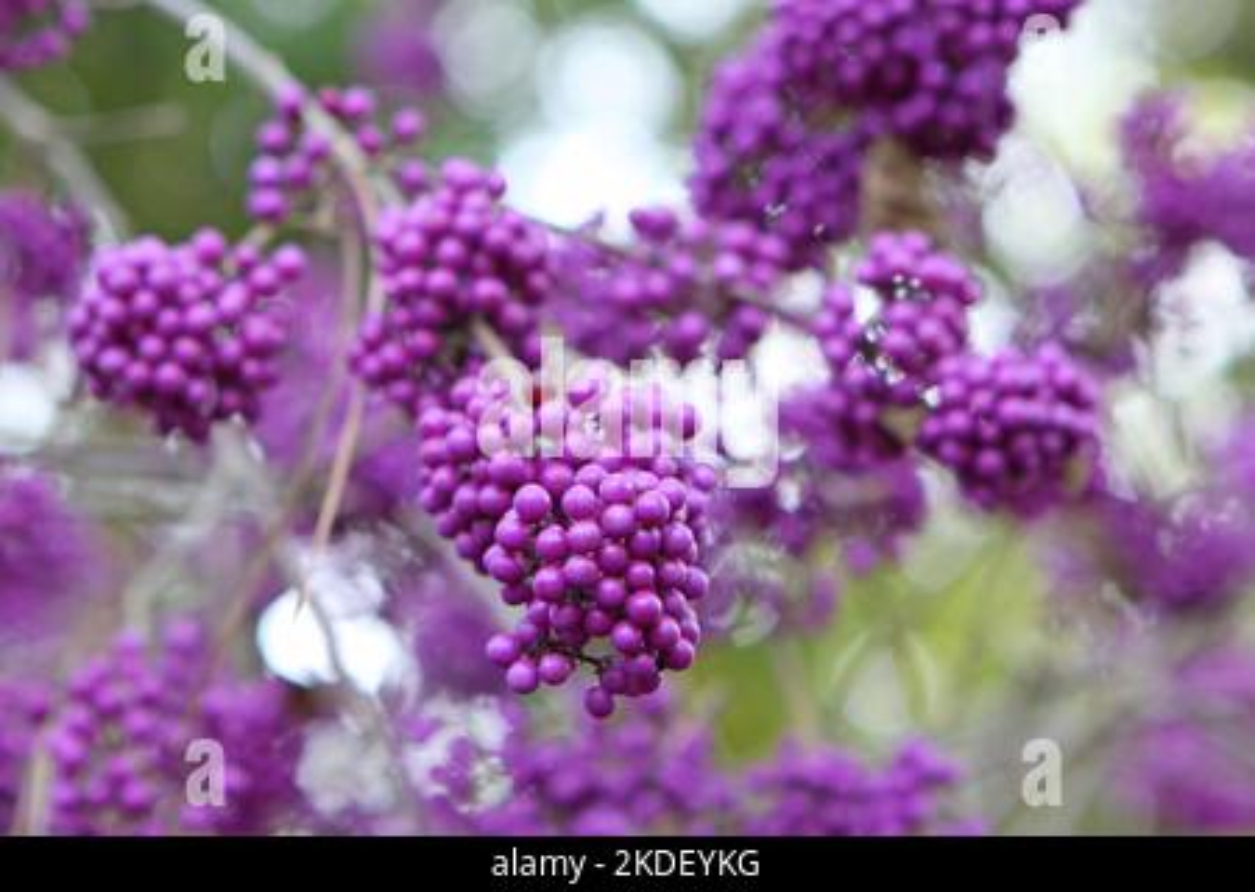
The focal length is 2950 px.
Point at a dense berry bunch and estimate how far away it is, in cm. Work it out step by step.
Location: (575, 531)
Endpoints: (475, 380), (659, 678)
Apparent span = √((659 - 475)² + (678 - 380)²) = 350 px
Actual span ≈ 3.6 cm
Depth = focal length · actual span / apparent span = 2950 · 3.6 / 350 = 30.3 cm
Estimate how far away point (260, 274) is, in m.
0.37
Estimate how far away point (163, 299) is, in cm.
36.4
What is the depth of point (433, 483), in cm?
32.0
